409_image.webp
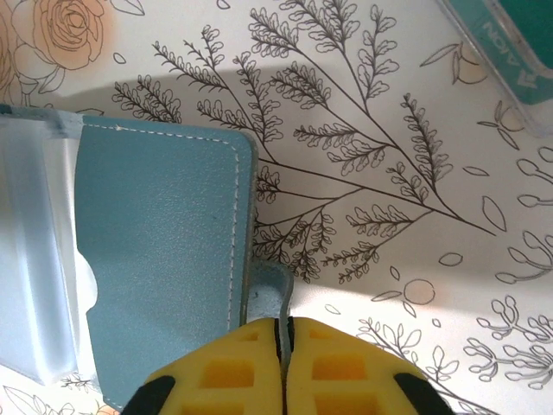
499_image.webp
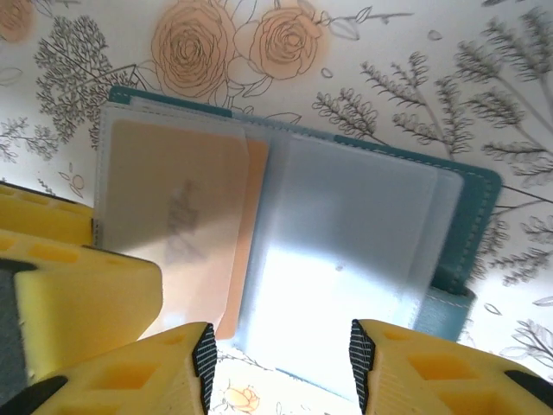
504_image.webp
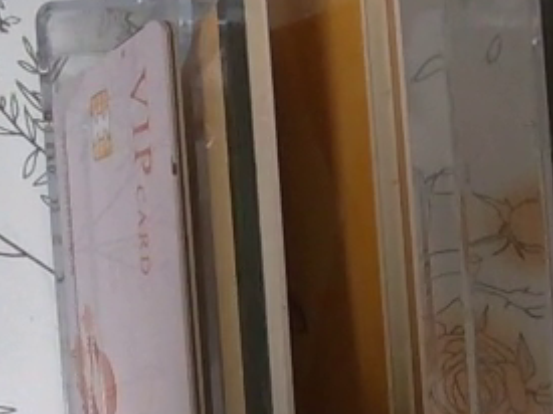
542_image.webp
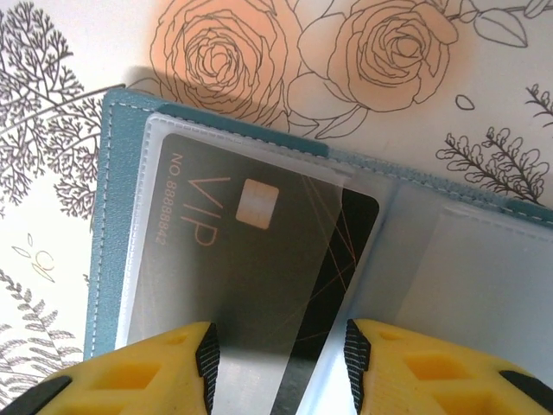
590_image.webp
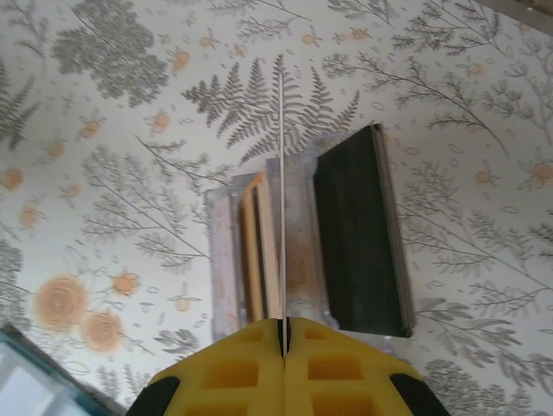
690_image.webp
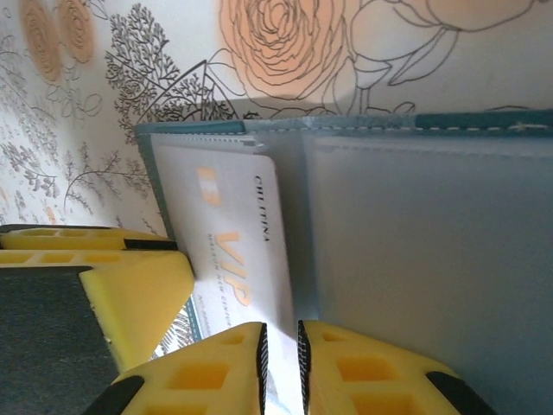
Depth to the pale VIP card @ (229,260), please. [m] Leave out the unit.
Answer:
0.103
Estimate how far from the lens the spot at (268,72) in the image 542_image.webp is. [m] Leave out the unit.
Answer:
0.084
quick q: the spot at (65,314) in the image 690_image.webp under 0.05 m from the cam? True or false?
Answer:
false
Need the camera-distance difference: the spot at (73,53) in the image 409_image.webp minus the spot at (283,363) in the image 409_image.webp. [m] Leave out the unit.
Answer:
0.038
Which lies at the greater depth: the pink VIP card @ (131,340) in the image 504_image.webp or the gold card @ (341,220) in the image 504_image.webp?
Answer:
pink VIP card
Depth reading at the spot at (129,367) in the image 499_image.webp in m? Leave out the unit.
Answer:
0.070
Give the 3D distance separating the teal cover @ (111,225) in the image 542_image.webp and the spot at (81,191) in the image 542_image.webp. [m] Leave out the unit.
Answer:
0.020
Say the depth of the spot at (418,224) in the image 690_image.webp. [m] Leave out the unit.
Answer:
0.062
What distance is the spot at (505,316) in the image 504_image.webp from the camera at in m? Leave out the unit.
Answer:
0.169
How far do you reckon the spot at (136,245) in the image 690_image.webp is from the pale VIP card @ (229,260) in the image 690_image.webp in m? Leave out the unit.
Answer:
0.047
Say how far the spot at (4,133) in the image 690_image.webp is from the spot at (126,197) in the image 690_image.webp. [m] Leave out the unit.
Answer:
0.180
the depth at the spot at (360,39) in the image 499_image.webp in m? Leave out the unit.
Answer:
0.120
